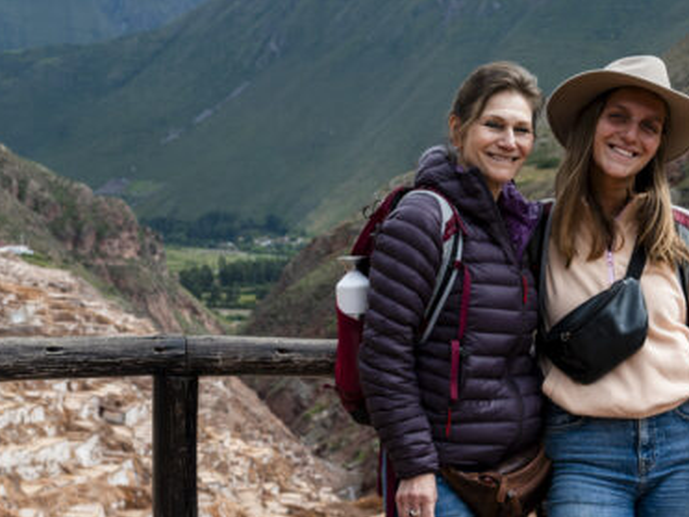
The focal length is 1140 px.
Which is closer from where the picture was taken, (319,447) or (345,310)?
(345,310)

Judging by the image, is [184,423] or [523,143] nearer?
[523,143]

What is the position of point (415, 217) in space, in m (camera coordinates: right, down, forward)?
(0.16, -0.09, 2.52)

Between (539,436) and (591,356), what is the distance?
0.27m

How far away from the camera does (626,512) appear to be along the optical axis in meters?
2.72

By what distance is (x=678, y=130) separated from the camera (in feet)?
9.43

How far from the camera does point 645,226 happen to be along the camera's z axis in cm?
275

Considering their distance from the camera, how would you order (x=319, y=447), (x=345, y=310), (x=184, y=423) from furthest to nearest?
(x=319, y=447) → (x=184, y=423) → (x=345, y=310)

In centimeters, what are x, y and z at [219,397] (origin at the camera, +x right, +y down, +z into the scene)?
(-300, 336, 2742)

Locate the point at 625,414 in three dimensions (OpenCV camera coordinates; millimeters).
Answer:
(653, 363, 2649)

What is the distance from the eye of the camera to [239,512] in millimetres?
12412

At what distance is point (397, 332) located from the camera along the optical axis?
250cm

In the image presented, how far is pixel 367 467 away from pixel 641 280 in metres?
25.7

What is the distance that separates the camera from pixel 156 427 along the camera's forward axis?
3.29 meters

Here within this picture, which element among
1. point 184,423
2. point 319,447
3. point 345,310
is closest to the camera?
point 345,310

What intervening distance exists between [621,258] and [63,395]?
1724 centimetres

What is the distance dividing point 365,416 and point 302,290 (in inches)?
2281

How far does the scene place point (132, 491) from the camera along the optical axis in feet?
48.8

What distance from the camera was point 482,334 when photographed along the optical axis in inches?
102

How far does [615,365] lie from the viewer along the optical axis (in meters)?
2.63

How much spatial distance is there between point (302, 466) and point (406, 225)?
75.5ft

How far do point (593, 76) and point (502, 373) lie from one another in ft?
2.42
